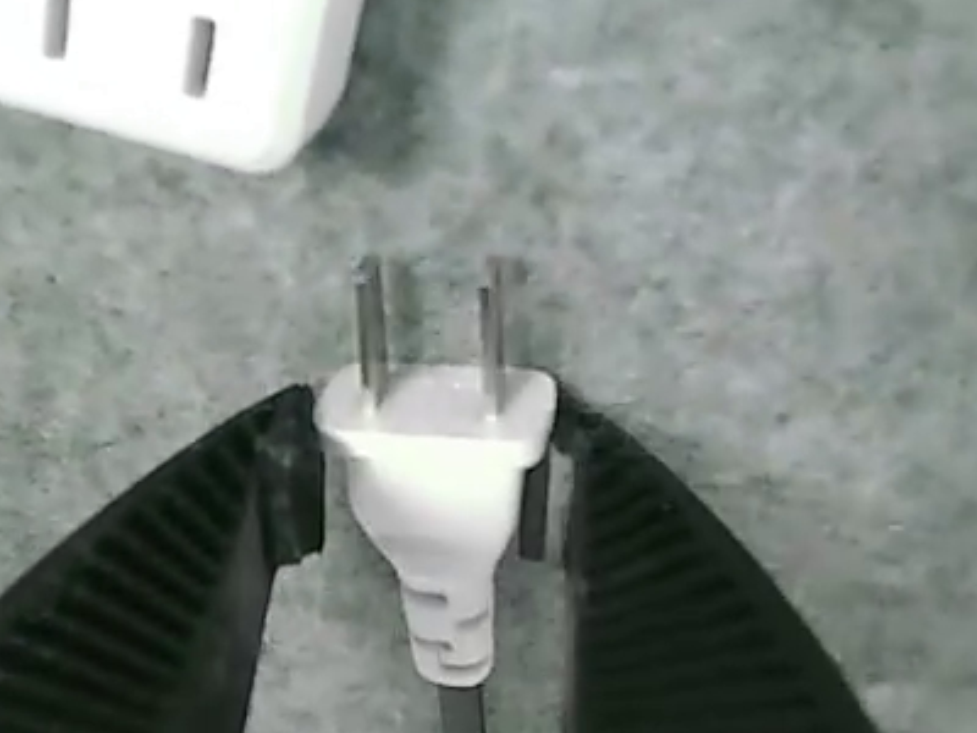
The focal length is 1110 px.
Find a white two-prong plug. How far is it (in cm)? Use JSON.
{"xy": [435, 441], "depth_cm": 11.6}
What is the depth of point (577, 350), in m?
0.12
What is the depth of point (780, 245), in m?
0.12
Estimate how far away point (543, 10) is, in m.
0.11
